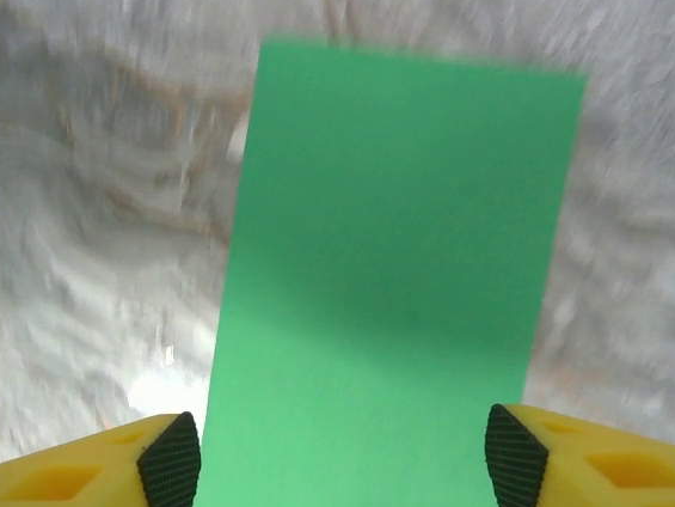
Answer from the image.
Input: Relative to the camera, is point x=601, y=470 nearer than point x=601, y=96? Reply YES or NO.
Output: YES.
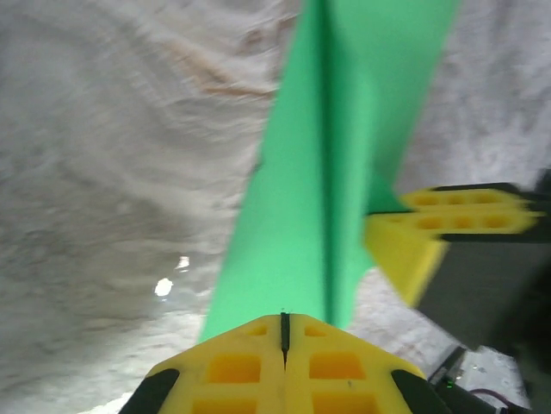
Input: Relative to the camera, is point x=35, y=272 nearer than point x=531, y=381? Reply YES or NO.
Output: YES.
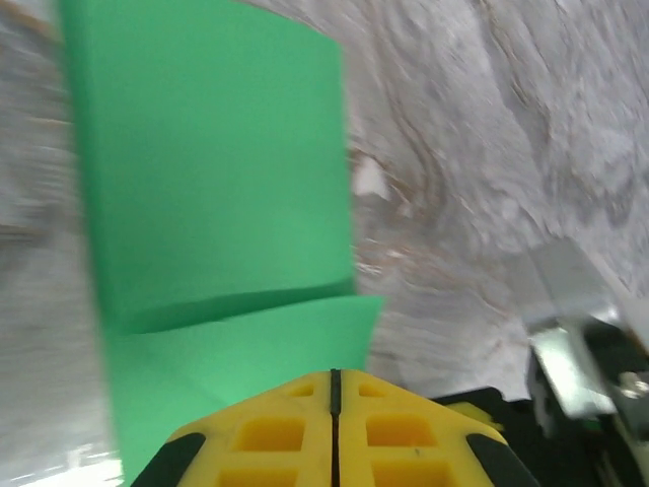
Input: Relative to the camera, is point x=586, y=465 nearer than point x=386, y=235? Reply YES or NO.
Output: YES.
